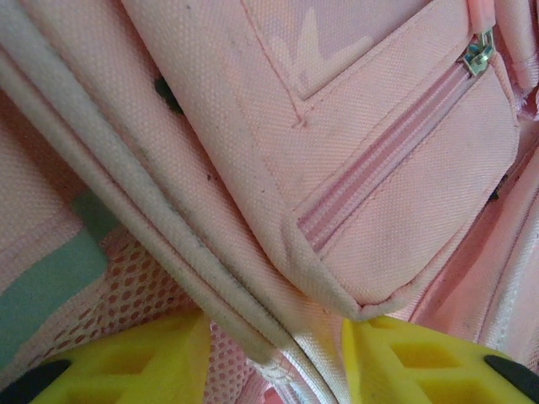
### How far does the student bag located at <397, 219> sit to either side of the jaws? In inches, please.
1.3 in right or so.

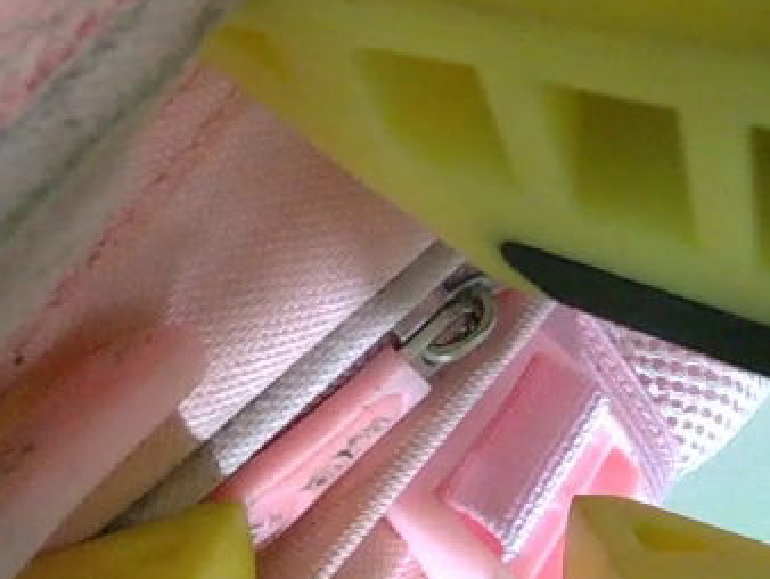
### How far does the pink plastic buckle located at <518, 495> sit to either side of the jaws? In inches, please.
0.6 in right or so.

